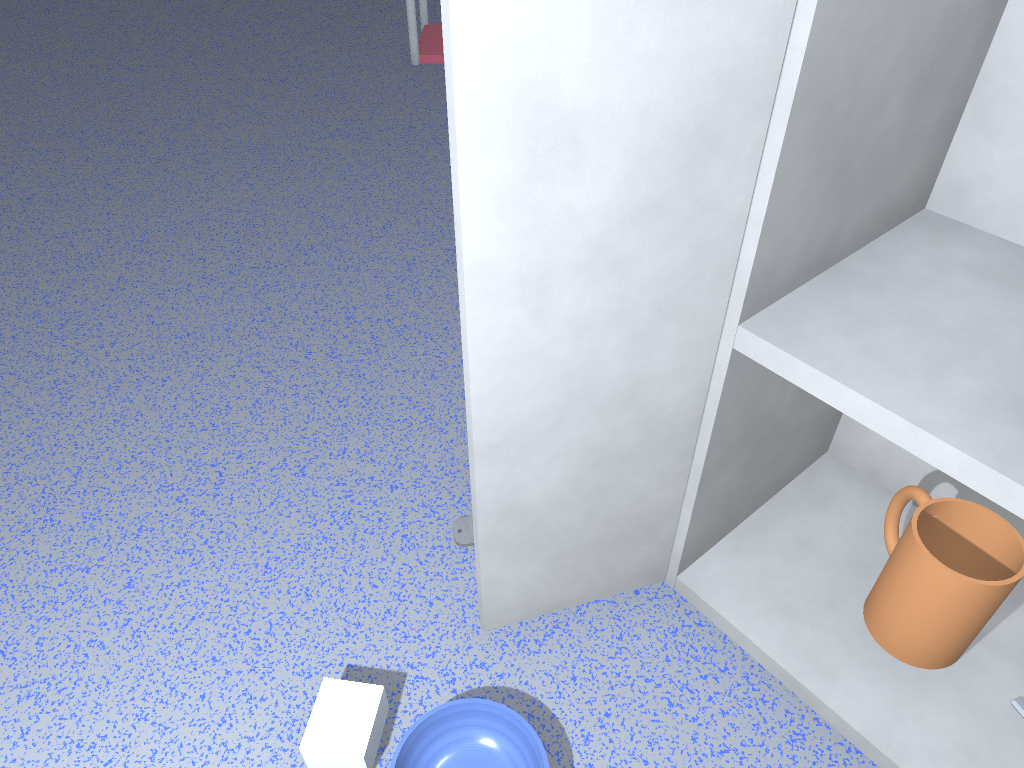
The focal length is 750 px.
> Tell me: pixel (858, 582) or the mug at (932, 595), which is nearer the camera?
the mug at (932, 595)
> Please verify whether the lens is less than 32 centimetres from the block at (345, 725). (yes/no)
no
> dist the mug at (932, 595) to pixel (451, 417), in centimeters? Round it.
42 centimetres
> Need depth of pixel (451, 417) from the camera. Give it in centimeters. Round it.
72 centimetres
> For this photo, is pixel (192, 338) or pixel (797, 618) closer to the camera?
pixel (797, 618)
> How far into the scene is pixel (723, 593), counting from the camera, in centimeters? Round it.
56 centimetres
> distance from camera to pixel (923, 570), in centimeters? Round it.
47 centimetres
